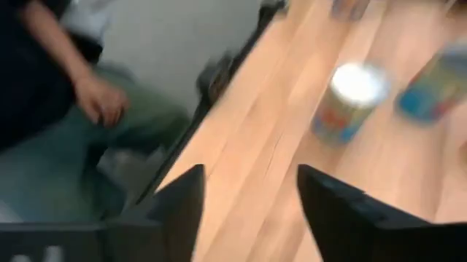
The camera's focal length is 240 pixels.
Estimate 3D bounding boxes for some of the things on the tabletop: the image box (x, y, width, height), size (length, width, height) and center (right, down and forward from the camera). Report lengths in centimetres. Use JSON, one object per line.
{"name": "tin can", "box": [312, 63, 78, 80], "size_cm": [6.6, 6.1, 9.5], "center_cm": [15.1, -3.2, 32.0]}

